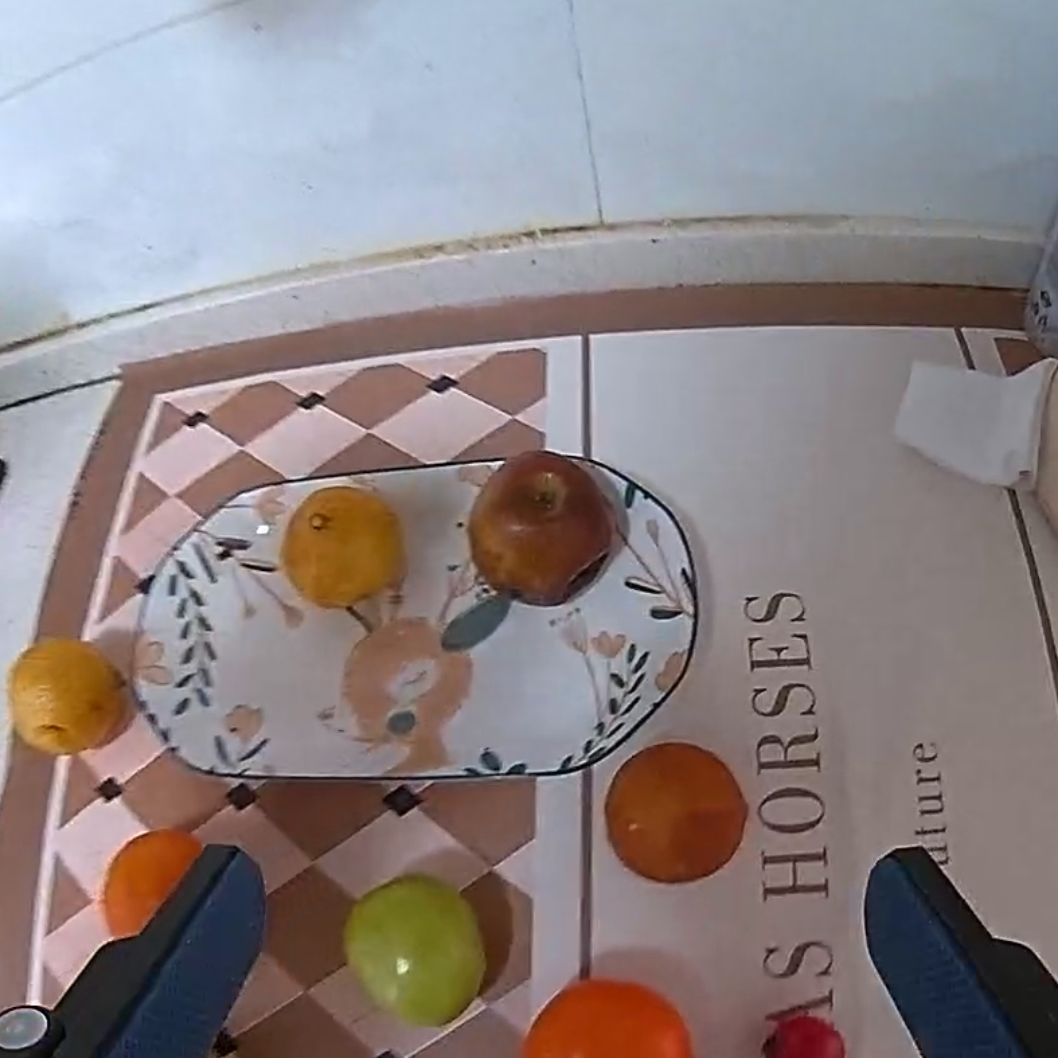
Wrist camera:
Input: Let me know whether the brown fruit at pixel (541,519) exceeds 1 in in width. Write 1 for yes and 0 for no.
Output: 1
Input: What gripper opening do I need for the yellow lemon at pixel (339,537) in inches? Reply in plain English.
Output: Just about 2 in.
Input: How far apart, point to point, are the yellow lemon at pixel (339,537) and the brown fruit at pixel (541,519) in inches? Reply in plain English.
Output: I'd say 4 in.
